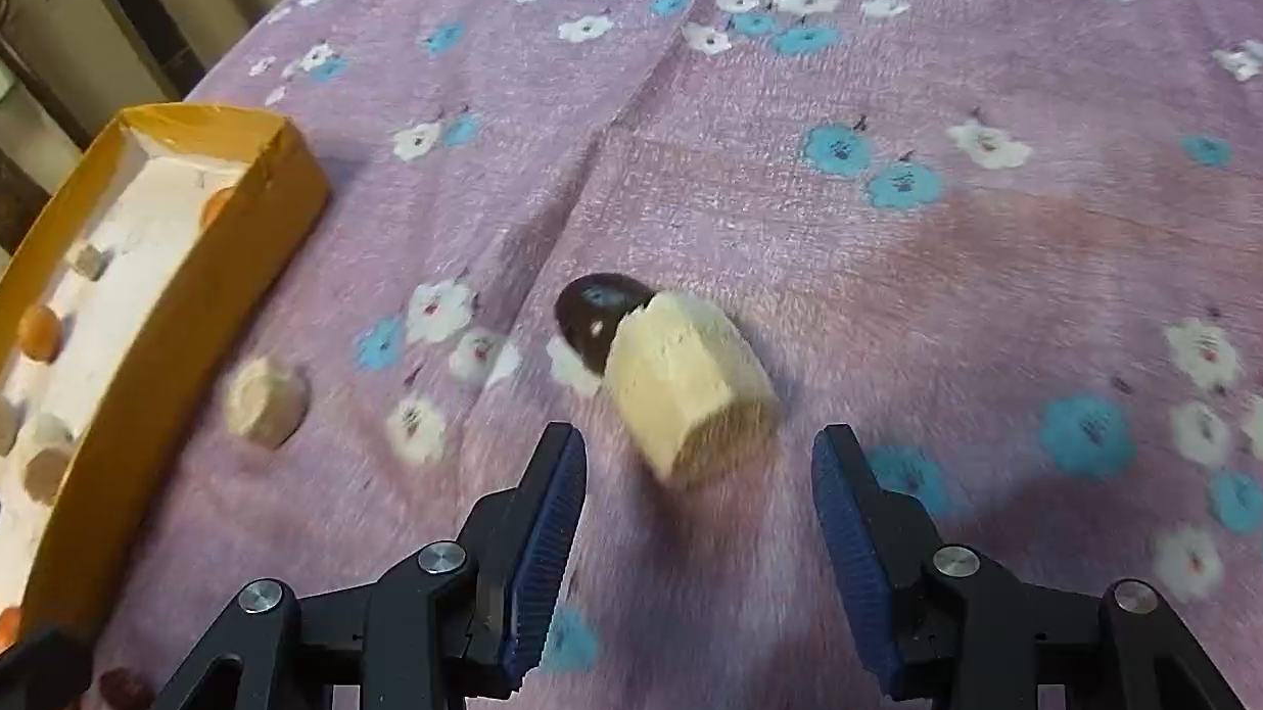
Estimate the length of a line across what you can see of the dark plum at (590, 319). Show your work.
Physical span ≈ 2.2 cm
Opposite edges: (572, 349), (619, 274)
Span in pixels = √((619 - 572)² + (349 - 274)²) = 89 px
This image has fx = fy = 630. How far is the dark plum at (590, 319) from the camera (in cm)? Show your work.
Depth = focal length × physical span / span in pixels = 630 × 2.2 / 89 = 15.6 cm
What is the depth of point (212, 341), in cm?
18.2
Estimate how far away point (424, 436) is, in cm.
14.3
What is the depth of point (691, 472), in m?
0.131
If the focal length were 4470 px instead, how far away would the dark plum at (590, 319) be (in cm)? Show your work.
Depth = focal length × physical span / span in pixels = 4470 × 2.2 / 89 = 110.5 cm
